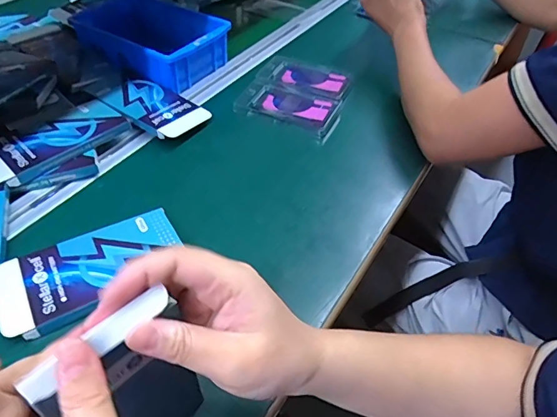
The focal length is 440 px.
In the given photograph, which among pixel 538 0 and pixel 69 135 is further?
pixel 538 0

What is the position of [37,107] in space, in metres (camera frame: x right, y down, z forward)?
(-0.279, -0.117, 0.509)

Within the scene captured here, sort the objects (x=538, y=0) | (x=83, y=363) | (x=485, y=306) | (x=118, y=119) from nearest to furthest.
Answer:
(x=83, y=363)
(x=118, y=119)
(x=485, y=306)
(x=538, y=0)

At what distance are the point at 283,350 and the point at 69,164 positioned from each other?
0.347 metres

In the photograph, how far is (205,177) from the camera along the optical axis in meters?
0.485

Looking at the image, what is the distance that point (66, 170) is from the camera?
467mm

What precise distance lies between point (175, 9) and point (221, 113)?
0.220m

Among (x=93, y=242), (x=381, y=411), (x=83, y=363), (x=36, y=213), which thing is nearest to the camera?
(x=83, y=363)

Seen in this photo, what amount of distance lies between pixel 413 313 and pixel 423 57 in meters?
0.347

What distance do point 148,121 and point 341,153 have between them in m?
0.234

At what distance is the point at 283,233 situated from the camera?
439mm

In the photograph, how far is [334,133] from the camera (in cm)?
55.5

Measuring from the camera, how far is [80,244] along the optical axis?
1.309 ft

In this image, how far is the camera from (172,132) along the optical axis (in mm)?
512

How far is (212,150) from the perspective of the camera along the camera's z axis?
51.3 cm

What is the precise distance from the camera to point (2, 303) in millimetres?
354

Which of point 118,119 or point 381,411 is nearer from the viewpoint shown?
point 381,411

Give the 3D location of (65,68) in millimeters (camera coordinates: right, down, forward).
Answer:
(-278, -183, 572)

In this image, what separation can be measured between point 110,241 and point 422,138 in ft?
1.145

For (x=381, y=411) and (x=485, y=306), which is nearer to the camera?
(x=381, y=411)

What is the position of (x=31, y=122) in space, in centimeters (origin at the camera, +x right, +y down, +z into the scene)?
(-28.2, -9.8, 50.1)

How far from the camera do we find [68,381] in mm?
193

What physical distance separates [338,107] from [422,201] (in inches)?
12.73
